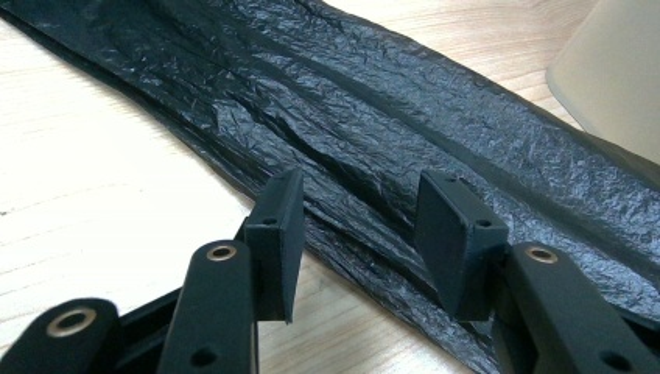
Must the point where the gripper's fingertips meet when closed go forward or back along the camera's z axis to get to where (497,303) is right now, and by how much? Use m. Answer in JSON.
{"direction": "back", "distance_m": 0.041}

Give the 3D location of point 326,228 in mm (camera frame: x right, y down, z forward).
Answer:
(-2, 17, 138)

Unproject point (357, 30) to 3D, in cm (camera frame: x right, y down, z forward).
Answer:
(1.5, -8.6, 18.4)

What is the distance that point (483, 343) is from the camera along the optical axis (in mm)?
119

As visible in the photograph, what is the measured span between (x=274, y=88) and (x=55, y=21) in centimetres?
12.4

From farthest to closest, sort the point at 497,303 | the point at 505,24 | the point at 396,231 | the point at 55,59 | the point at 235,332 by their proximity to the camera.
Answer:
the point at 505,24 → the point at 55,59 → the point at 396,231 → the point at 497,303 → the point at 235,332

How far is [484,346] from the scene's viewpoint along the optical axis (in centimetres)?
11.9

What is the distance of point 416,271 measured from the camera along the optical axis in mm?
131

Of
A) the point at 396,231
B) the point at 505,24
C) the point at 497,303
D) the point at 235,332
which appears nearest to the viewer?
the point at 235,332

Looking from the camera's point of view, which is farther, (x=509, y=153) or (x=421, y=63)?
(x=421, y=63)

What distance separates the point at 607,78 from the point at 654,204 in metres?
0.065

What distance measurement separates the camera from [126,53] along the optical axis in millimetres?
169

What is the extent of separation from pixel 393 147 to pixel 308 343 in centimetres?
8.7

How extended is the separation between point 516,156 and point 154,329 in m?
0.156

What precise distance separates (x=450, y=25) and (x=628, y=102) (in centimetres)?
10.3

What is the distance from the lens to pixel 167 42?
174mm

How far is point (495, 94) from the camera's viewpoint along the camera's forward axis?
170 millimetres

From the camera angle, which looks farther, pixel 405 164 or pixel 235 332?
pixel 405 164

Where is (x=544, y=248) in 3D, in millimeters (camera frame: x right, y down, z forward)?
(45, 13, 71)

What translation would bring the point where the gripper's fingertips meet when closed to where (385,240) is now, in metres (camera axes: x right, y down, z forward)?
(0.013, 0.014, 0.023)

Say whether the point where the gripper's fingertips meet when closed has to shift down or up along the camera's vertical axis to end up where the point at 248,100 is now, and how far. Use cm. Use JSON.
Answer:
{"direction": "up", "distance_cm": 4.8}

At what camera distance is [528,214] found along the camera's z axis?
13.1 cm

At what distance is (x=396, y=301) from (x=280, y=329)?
4.4 cm

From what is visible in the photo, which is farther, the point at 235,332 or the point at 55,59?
the point at 55,59

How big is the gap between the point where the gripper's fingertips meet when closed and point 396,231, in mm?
32

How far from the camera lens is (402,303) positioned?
127mm

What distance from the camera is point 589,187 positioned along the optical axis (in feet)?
0.481
